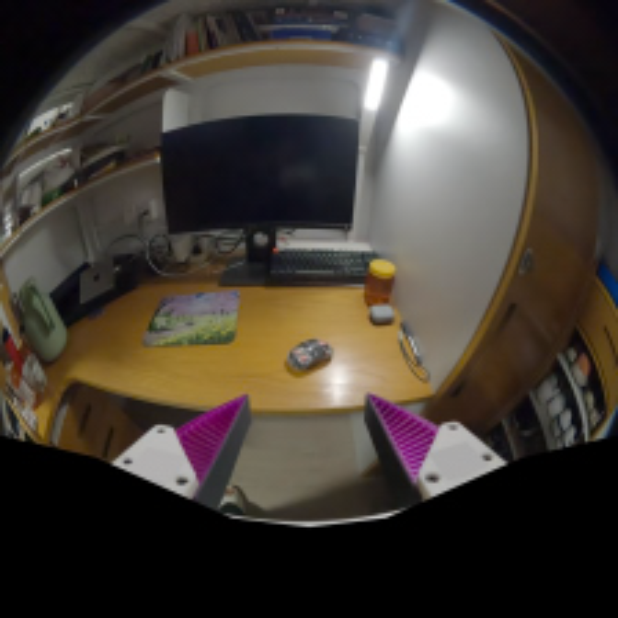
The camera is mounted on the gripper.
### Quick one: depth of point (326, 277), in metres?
0.734 m

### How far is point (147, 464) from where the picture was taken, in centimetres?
6.3 cm

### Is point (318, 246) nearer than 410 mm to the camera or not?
nope

